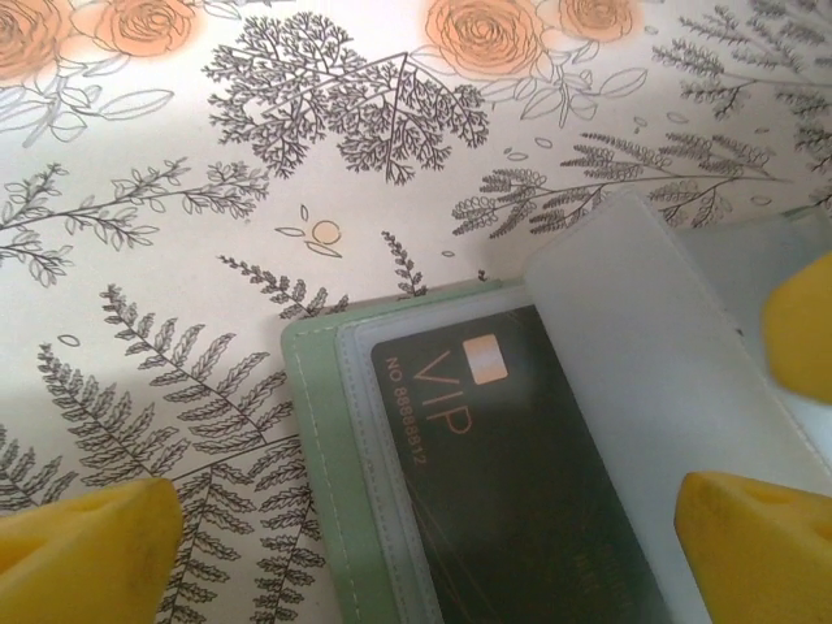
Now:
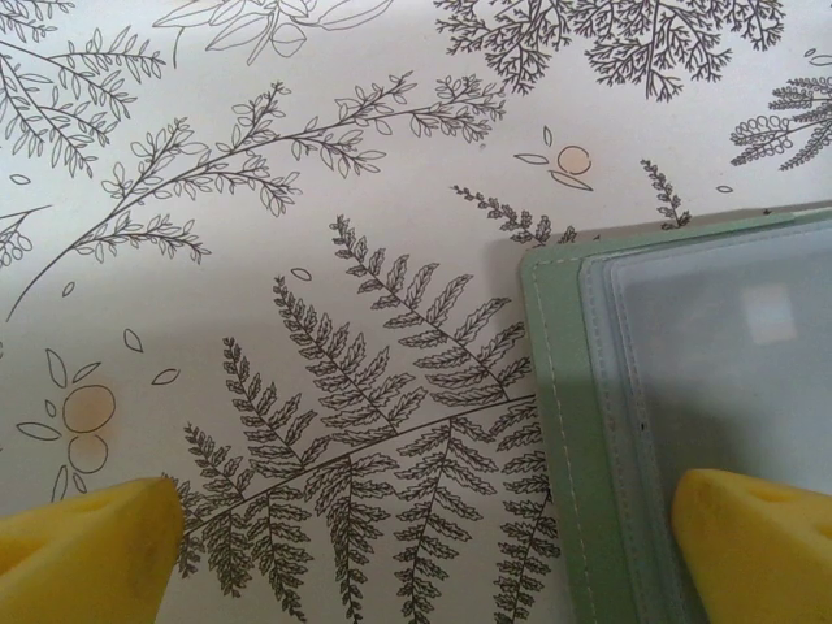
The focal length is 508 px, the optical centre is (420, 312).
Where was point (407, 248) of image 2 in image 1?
[175, 312]
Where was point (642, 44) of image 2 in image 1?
[383, 140]
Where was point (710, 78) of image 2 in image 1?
[435, 167]
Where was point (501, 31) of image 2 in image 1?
[266, 126]
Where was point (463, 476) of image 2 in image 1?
[223, 519]
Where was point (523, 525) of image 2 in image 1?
[278, 559]
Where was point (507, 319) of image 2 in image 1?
[266, 370]
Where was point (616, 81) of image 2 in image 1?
[362, 168]
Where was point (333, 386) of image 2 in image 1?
[96, 446]
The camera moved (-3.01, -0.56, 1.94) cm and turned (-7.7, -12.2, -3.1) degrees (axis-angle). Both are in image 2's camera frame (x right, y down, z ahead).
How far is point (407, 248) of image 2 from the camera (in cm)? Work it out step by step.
Same point in image 1: (175, 312)
Lens distortion: small
Corrected for the turn = (175, 312) rotated by (7.7, 12.2, 3.1) degrees = (298, 236)
Disparity in x = 298 - 407 = -109 px
Pixels from centre = 298 - 420 = -122 px
Depth = (focal length * move right - pixels from centre * move ahead) / disparity = (508 * (-3.01) - (-122) * 1.94) / (-109) = (-1529.08 - (-236.68)) / (-109) = -1292.4 / (-109) = 11.9 cm
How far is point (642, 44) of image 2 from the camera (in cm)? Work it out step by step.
Same point in image 1: (383, 140)
Lens distortion: small
Corrected for the turn = (383, 140) rotated by (7.7, 12.2, 3.1) degrees = (505, 59)
Disparity in x = 505 - 642 = -137 px
Pixels from centre = 505 - 420 = 85 px
Depth = (focal length * move right - pixels from centre * move ahead) / disparity = (508 * (-3.01) - 85 * 1.94) / (-137) = (-1529.08 - 164.9) / (-137) = -1693.98 / (-137) = 12.4 cm
